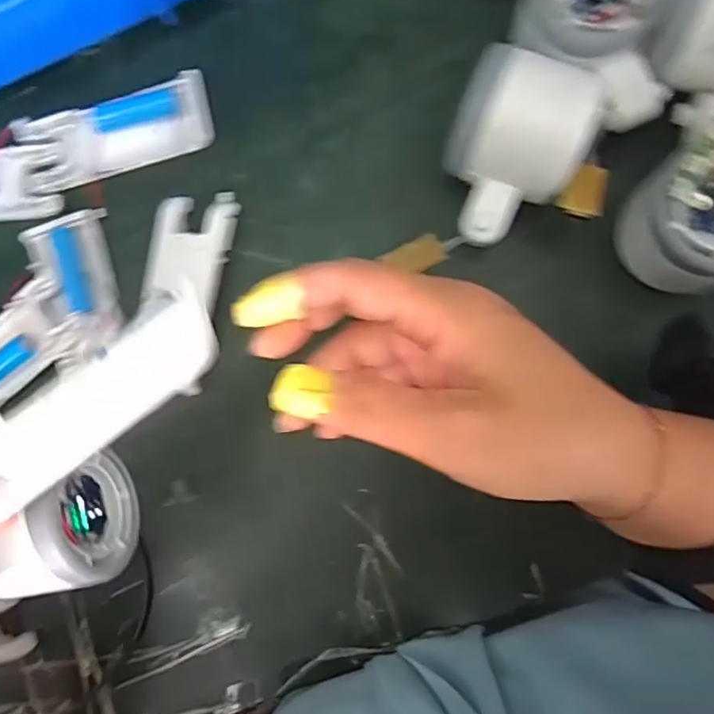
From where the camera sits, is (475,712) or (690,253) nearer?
(475,712)

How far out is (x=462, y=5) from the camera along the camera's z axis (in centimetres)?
33.4

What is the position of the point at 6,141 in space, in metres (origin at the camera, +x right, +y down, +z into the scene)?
(-0.202, -0.124, 0.344)

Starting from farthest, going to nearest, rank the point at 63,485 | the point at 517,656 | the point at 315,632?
1. the point at 315,632
2. the point at 517,656
3. the point at 63,485

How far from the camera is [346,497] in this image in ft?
1.088

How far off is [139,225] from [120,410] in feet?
0.578

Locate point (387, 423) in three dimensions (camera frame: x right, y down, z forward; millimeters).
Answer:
(9, 22, 202)

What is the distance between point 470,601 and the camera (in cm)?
32.4

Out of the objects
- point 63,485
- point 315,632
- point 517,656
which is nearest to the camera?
point 63,485

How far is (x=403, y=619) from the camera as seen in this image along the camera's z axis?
325mm

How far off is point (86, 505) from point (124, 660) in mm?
143

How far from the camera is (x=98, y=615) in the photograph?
0.333 m

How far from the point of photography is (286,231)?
0.340 m

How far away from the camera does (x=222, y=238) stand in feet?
1.084

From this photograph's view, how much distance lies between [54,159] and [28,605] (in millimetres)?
260

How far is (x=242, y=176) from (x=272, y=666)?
27.1cm

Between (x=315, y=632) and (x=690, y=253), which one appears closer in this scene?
(x=690, y=253)

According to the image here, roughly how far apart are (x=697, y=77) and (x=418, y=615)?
0.282 metres

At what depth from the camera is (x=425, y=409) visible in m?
0.200

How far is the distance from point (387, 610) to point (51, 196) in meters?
0.299

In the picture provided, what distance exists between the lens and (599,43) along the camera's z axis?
292 mm

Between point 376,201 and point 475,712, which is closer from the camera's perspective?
point 475,712

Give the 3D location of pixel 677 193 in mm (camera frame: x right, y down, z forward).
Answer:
(132, -67, 276)
